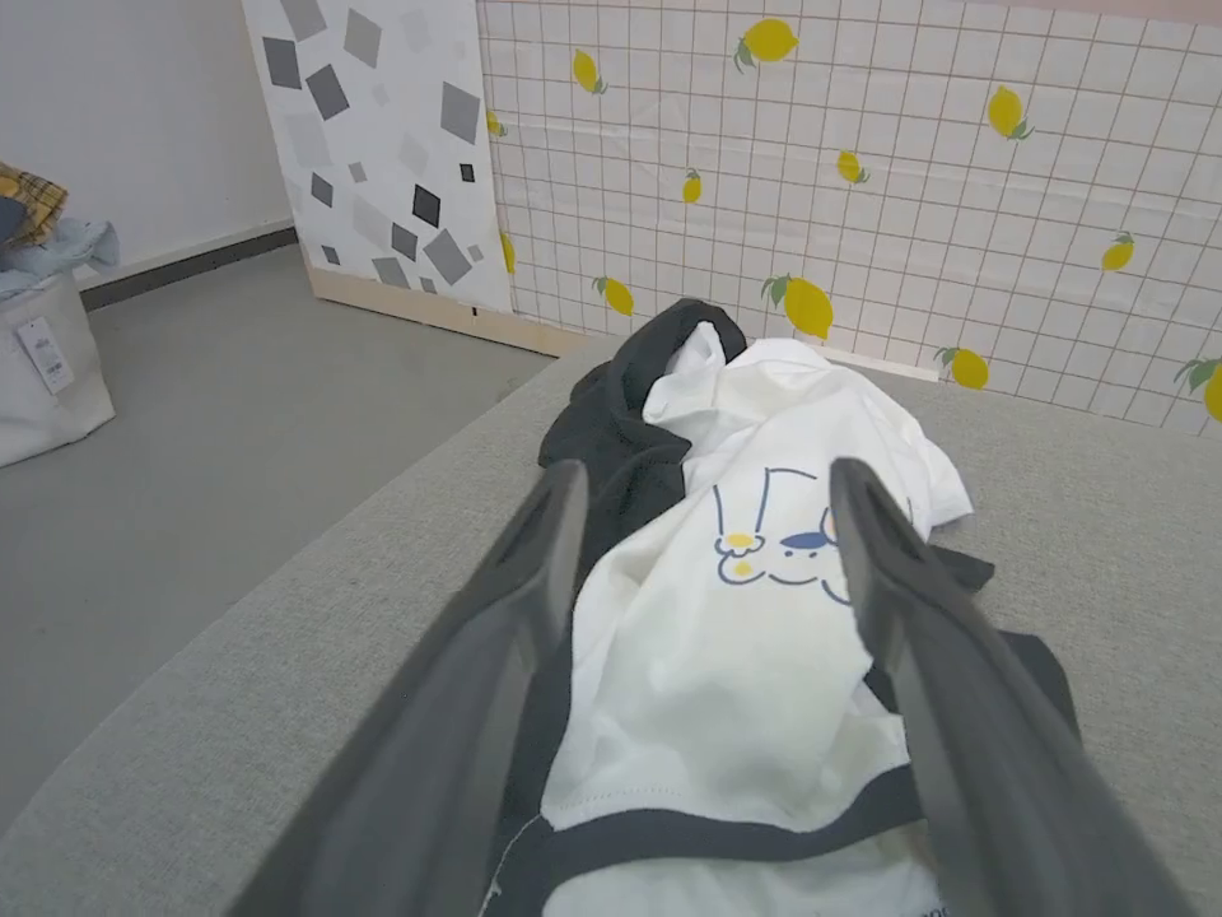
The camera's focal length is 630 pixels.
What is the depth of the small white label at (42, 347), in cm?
94.1
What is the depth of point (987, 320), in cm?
90.9
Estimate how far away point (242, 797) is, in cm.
22.0
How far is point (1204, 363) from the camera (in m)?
0.820
